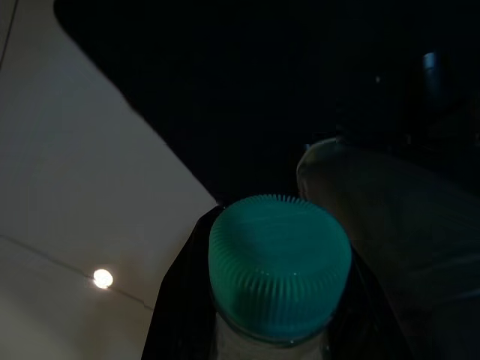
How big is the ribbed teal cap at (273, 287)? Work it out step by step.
True size: about 3.2 cm
Edge pixels: (265, 336), (288, 198)
Apparent size = sqrt((288 - 265)^2 + (336 - 198)^2) = 140 px
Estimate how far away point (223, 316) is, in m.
0.065
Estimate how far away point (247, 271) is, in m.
0.061
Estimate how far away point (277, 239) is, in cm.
6.6
